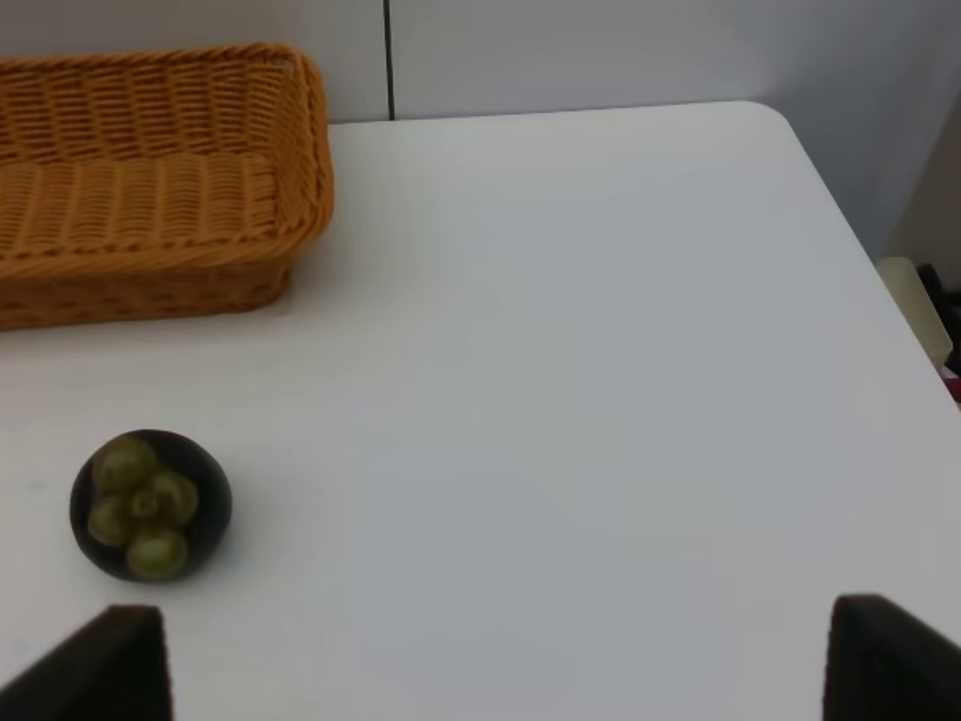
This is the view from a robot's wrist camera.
Query: Approach-axis distance from fingertips to the mangosteen seen at (151, 507), please.
Result: 0.250 metres or so.
Query: Which way should I jog the tool to line it up with the mangosteen seen at (151, 507), left or right?
Result: Confirmed: left.
